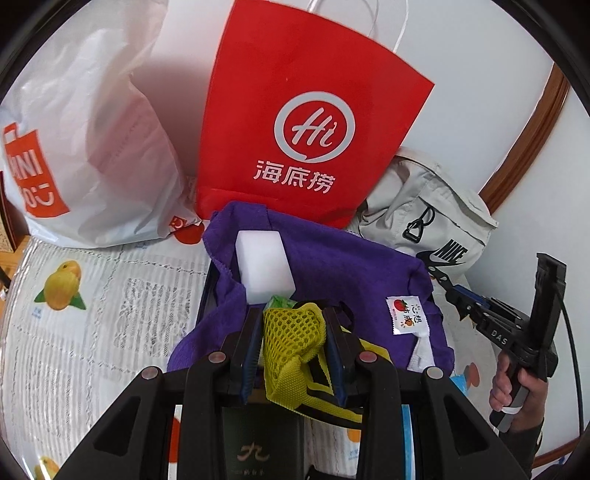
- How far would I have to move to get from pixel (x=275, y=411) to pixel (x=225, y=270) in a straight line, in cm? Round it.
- 13 centimeters
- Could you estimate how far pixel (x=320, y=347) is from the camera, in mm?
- 100 millimeters
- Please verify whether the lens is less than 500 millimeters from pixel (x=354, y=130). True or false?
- True
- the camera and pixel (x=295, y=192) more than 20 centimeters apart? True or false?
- True
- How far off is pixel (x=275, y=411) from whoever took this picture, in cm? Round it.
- 13 centimeters
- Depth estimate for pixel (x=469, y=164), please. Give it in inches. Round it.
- 16 inches
